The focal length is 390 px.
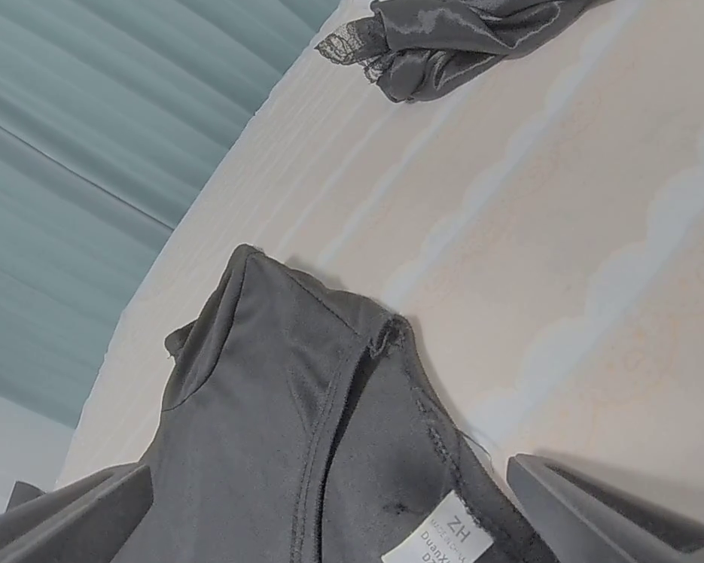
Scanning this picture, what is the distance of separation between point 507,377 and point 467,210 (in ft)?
0.257

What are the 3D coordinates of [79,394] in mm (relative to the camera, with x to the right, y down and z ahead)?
(-1605, 682, 1947)

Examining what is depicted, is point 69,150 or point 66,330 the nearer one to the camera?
point 69,150

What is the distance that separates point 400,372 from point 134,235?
1.707m

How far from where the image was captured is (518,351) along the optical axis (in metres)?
0.117

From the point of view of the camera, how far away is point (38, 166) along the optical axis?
1.263m

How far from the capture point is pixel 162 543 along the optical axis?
21.5 cm

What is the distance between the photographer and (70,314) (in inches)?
65.51

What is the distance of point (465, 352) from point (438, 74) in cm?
18.0

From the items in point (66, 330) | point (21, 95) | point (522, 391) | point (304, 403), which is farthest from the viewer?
point (66, 330)

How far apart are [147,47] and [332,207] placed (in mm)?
1392

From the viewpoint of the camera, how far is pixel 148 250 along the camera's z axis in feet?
5.195

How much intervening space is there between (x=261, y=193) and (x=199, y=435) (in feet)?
1.037

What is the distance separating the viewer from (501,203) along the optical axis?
152 mm

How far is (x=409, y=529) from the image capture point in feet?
0.346

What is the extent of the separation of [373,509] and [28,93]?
1.778 metres

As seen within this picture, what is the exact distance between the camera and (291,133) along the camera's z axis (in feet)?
1.720

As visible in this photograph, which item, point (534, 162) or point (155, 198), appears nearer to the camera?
point (534, 162)

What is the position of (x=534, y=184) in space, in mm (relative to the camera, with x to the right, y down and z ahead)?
(71, -37, 143)

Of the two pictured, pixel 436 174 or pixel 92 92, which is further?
pixel 92 92

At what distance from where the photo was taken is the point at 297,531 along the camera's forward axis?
130 mm

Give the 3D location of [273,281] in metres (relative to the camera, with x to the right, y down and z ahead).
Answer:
(-0.045, 0.000, 0.223)

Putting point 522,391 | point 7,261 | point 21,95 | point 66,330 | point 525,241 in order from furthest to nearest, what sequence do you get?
point 66,330, point 7,261, point 21,95, point 525,241, point 522,391
